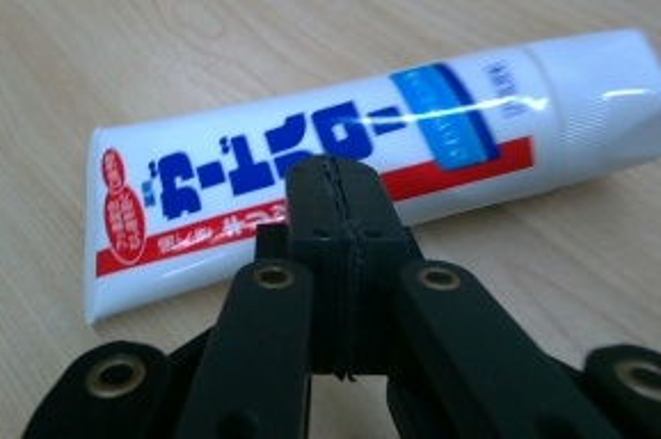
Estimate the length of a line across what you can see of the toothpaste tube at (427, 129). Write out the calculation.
Physical size ≈ 14.9 cm
Edge pixels: (88, 227), (657, 64)
Size in pixels = √((657 - 88)² + (227 - 64)²) = 592 px
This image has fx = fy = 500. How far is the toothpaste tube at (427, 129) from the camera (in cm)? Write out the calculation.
Distance from the camera = focal length × physical size / size in pixels = 500 × 14.9 / 592 = 12.6 cm
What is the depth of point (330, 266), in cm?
7.7
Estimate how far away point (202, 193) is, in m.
0.128
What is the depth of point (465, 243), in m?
0.139
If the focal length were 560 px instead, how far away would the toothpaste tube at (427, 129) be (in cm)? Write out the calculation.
Distance from the camera = focal length × physical size / size in pixels = 560 × 14.9 / 592 = 14.1 cm
